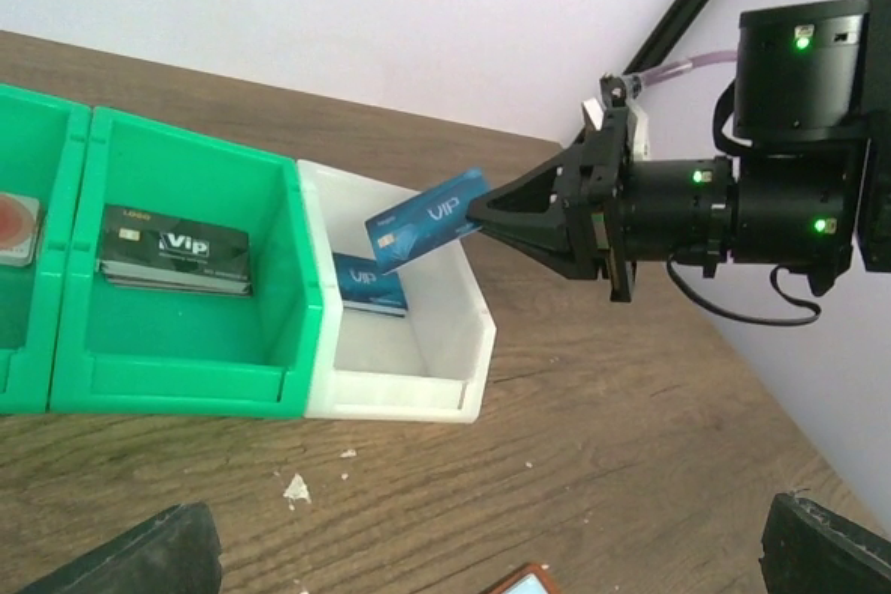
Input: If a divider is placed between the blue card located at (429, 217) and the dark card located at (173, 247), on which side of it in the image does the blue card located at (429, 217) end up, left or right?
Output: Right
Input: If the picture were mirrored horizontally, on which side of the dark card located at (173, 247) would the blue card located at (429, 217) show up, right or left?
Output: Left
